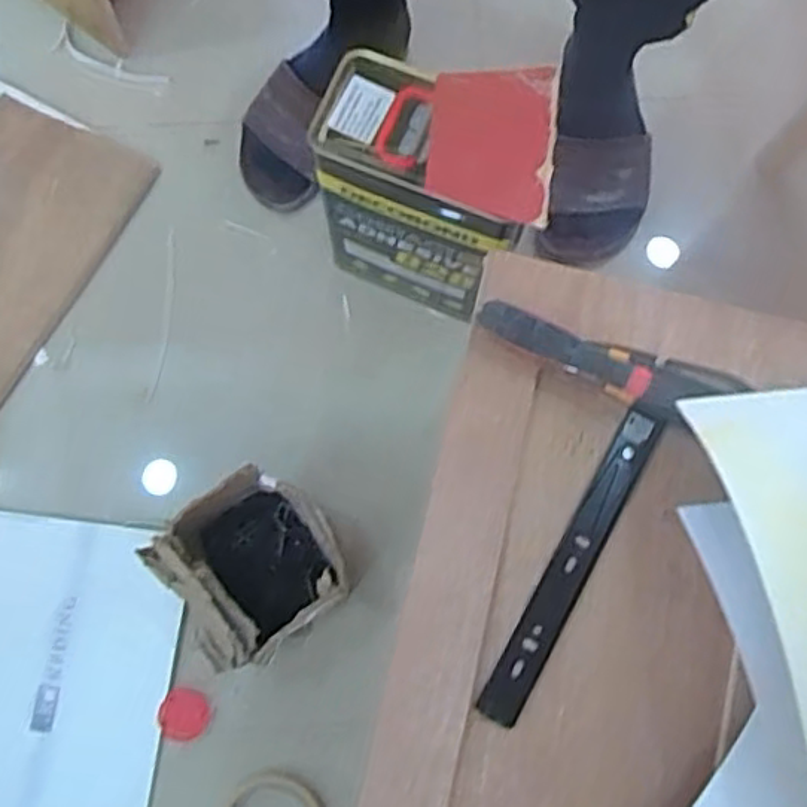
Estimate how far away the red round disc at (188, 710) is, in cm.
73.5
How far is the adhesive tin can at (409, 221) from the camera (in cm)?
70.6
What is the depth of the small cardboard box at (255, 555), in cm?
72.4
